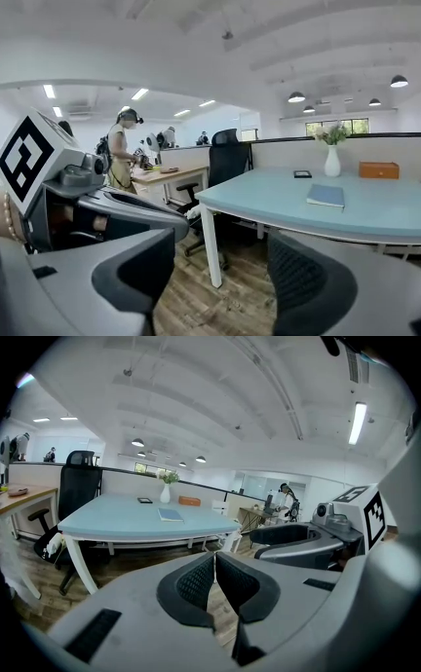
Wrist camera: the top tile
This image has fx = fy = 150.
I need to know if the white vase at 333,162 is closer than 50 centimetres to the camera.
Nope

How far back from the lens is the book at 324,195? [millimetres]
526 millimetres

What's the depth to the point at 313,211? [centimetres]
45.0 centimetres

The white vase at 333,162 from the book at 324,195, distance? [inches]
14.8 inches

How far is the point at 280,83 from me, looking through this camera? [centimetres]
448.9 centimetres

